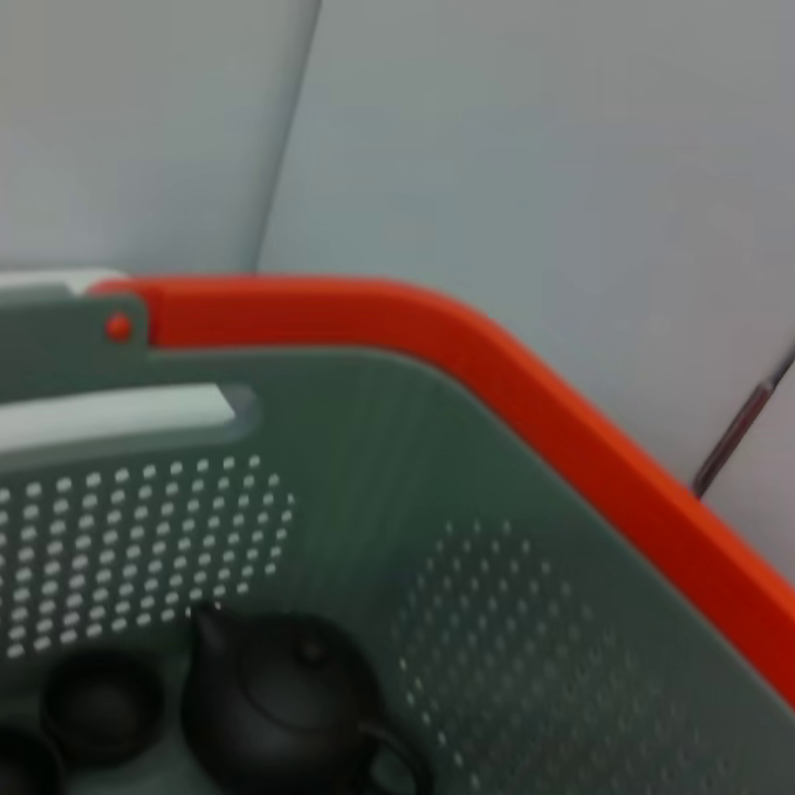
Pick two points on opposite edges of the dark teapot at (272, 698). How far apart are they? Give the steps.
Real span ≈ 7.9 cm
Opposite edges: (183, 698), (381, 698)
Span in the image = 381 − 183 = 198 px
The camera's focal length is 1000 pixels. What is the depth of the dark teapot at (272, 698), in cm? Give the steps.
Depth = focal length × real span ÷ span in the image = 1000 × 7.9 ÷ 198 = 39.9 cm
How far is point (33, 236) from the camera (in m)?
0.633
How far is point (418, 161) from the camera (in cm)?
55.5
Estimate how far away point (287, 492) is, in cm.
39.9
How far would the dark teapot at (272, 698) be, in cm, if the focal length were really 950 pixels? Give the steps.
Depth = focal length × real span ÷ span in the image = 950 × 7.9 ÷ 198 = 37.9 cm
